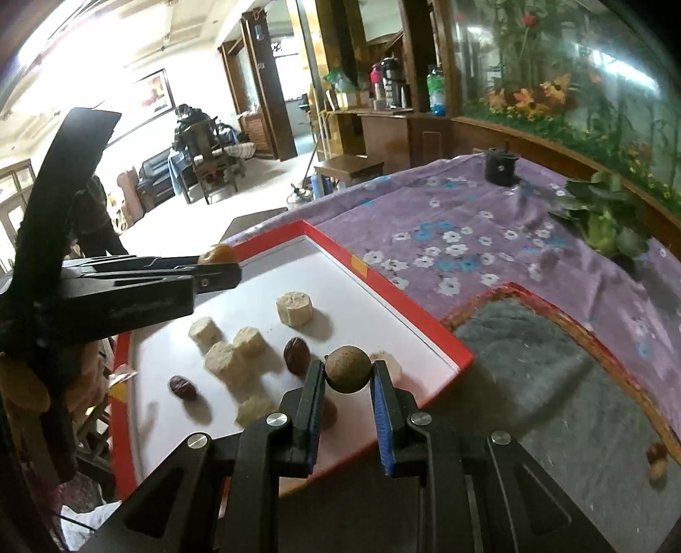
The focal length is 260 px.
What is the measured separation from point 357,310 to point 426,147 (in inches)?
55.77

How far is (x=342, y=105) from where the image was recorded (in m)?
1.658

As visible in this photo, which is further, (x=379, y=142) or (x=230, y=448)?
(x=379, y=142)

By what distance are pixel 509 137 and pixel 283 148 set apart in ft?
10.348

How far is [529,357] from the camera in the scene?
0.162 m

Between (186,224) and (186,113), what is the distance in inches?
51.53

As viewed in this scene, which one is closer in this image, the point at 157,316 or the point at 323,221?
the point at 157,316

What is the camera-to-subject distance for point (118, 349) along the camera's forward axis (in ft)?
0.645

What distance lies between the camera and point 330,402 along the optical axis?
0.472 ft

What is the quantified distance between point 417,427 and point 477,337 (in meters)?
0.147

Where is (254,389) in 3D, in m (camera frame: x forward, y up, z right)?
(0.171, -0.081, -0.063)

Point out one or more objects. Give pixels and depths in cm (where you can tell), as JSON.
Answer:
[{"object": "purple flowered cloth", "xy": [447, 218], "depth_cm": 33.1}, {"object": "tangerine", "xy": [219, 253], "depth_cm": 17.5}, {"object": "black cup", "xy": [501, 167], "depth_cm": 38.1}, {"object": "leafy plant", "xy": [604, 213]}, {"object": "small brown round fruit", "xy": [348, 369], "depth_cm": 10.5}]

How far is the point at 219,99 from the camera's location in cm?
344.9

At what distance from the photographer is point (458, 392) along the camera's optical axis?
15.5 centimetres

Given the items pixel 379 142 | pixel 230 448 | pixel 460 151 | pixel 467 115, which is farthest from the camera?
pixel 379 142

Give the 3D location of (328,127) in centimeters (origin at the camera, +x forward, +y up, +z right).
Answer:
(191.1, 122.5, -10.2)

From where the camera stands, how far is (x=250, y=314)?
236 millimetres

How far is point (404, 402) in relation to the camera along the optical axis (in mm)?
83
